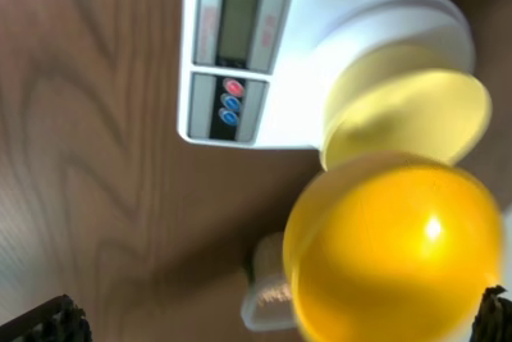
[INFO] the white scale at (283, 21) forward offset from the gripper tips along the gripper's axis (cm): 21
